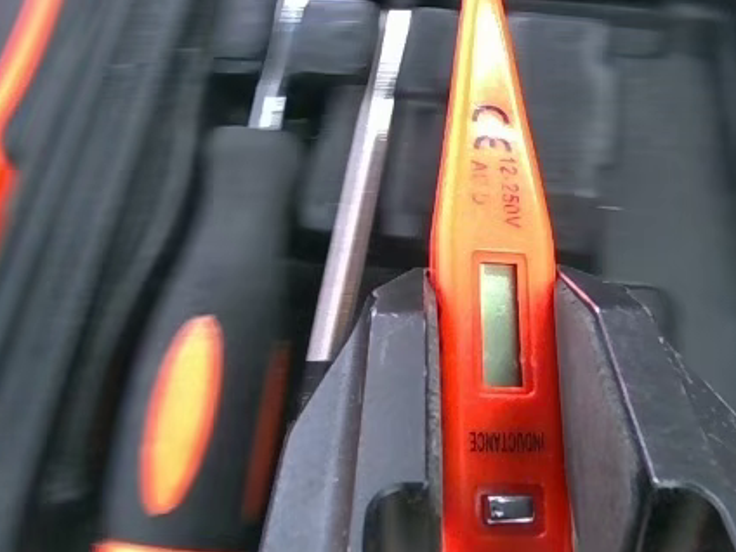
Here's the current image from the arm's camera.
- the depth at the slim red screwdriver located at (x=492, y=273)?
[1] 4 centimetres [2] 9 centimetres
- [2]
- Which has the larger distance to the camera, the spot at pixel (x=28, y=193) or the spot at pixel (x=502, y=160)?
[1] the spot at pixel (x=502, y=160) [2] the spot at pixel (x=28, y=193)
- [2]
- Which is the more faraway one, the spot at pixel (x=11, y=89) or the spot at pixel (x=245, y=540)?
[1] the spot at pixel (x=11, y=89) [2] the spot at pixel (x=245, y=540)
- [1]
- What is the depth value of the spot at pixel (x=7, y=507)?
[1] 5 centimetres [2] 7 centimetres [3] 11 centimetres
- [3]
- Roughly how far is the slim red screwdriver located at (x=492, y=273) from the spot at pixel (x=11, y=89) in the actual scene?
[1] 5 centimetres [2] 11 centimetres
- [2]
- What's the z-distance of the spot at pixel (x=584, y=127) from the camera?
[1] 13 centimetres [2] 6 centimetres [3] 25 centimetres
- [1]
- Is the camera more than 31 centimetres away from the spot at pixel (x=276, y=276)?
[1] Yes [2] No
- [2]
